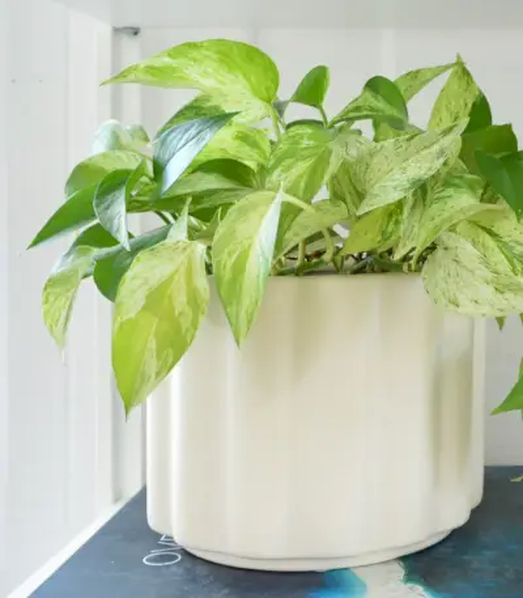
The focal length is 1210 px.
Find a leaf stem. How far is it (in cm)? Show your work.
Location: (323, 229)
Opposite edges: (290, 195), (334, 254)
Apparent span = √((334 − 290)² + (254 − 195)²) = 74 px
Physical span ≈ 4.4 cm
Distance = focal length × physical span ÷ apparent span = 1210 × 4.4 ÷ 74 = 71.9 cm
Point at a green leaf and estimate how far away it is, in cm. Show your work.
Location: (212, 73)
Opposite edges: (106, 81), (277, 81)
Apparent span = 277 − 106 = 171 px
Physical span ≈ 9.6 cm
Distance = focal length × physical span ÷ apparent span = 1210 × 9.6 ÷ 171 = 67.9 cm
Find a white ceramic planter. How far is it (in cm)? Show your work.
Location: (320, 429)
Opposite edges: (148, 497), (483, 364)
Apparent span = √((483 − 148)² + (497 − 364)²) = 360 px
Physical span ≈ 21.9 cm
Distance = focal length × physical span ÷ apparent span = 1210 × 21.9 ÷ 360 = 73.6 cm
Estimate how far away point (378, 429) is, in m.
0.73
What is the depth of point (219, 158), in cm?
70.2
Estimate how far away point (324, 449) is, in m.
0.72
